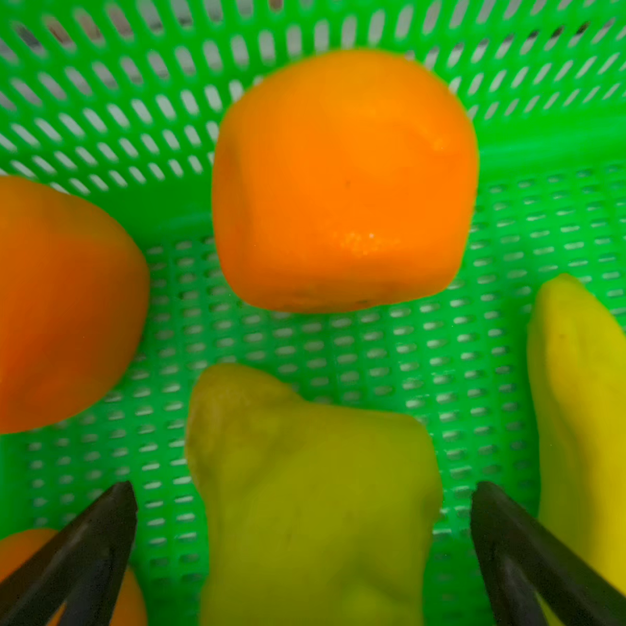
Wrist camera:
- Across the image, toward the banana, which way does the oranges need to go? Left or right?
- Right.
- Considering only the vertical axis of the image, is the banana down or up from the oranges?
- Down.
- Say the robot moves its gripper 3 cm forward in the direction it's pointing. Would the fingertips end up past where they'd be level with the banana?
- Yes.
